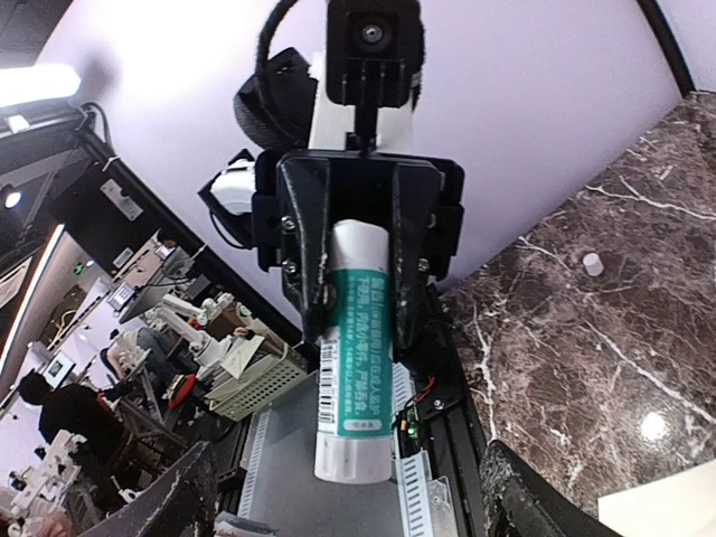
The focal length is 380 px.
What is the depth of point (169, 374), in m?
3.035
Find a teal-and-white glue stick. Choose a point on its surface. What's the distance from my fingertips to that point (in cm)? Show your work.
Where the fingertips would meet: at (349, 463), depth ≈ 9.4 cm
Teal-and-white glue stick: at (354, 442), depth ≈ 10.3 cm
Ahead = object depth - fingertip depth = 10.3 - 9.4 = 0.9 cm
Right of the fingertips ≈ 0.1 cm
Down from the fingertips ≈ -0.2 cm
Total distance = sqrt(ahead^2 + right^2 + down^2) = sqrt(0.9^2 + 0.1^2 + (-0.2)^2) = 0.9 cm
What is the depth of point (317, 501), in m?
0.511
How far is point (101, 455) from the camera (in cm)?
190.0
